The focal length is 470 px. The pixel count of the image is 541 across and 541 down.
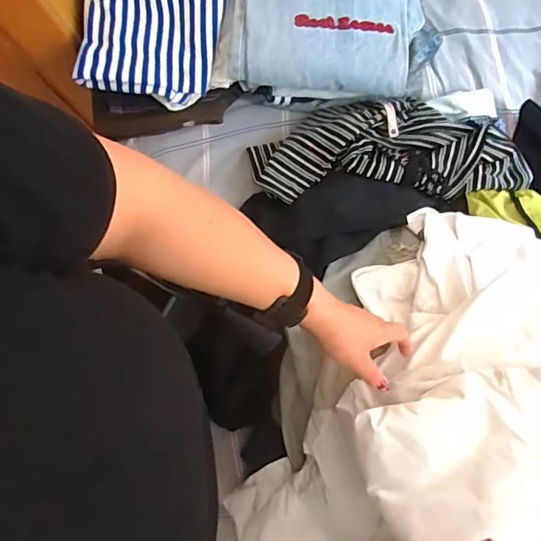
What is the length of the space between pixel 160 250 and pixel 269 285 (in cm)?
10.6

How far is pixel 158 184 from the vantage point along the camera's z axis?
0.33 m

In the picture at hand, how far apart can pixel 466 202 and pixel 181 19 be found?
20.41 inches

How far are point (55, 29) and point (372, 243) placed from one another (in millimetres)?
564

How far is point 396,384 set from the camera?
531mm

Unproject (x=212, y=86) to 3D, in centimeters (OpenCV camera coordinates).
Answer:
(-9.1, -29.1, 73.4)

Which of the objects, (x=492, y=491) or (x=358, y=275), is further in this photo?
(x=358, y=275)

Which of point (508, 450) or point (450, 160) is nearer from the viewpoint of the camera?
point (508, 450)

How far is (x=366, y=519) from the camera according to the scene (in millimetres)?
588

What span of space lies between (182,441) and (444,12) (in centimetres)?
88.2

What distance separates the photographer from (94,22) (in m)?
0.73

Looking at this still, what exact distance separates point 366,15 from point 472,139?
0.25m

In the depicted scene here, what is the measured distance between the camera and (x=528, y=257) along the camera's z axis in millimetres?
600

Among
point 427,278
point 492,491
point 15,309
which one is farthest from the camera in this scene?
point 427,278

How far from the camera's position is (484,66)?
0.81 metres

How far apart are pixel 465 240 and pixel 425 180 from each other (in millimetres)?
137

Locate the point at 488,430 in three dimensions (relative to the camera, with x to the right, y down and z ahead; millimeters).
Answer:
(219, 160, 467)

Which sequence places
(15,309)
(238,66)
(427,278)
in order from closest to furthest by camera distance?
(15,309), (427,278), (238,66)

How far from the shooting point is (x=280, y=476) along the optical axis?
66.9 cm

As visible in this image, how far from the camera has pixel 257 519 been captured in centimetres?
67.4

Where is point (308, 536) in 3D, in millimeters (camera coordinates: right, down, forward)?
(52, 345, 624)

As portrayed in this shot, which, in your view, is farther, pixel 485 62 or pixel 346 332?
pixel 485 62

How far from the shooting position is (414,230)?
671 millimetres
